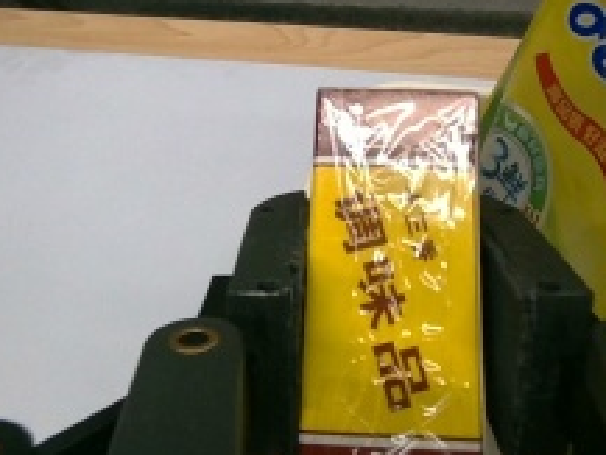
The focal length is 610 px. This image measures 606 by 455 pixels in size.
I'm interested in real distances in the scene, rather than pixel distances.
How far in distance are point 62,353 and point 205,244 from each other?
0.244 feet

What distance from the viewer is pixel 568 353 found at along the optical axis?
0.075 meters

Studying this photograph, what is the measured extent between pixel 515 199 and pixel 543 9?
0.156ft

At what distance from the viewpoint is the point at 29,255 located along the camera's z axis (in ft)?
0.954

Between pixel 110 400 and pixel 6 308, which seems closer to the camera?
pixel 110 400

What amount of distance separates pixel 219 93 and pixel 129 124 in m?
0.052

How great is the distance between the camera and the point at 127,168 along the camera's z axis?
315mm

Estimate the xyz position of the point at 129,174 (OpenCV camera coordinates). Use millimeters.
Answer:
(-88, -27, 312)

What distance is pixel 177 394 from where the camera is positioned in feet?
0.206

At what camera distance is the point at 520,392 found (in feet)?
0.253

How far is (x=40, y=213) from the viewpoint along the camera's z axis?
305mm

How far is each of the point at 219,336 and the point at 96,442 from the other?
17mm

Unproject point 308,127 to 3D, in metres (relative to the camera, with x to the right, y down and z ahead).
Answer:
(0.003, -0.053, 0.315)

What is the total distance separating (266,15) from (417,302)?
56.47 inches

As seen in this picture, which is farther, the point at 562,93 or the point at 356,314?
the point at 562,93

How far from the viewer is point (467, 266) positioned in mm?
86

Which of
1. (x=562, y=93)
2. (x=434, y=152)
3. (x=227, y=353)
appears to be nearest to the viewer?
(x=227, y=353)

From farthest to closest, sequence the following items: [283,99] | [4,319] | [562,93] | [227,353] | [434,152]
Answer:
[283,99] > [4,319] > [562,93] > [434,152] > [227,353]

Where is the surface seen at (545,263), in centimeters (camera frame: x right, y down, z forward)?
(3.3, 0.5, 8.1)

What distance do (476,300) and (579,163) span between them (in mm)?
63

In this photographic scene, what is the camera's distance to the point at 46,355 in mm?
258

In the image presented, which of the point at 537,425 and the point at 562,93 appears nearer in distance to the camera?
the point at 537,425

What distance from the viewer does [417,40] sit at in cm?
37.0
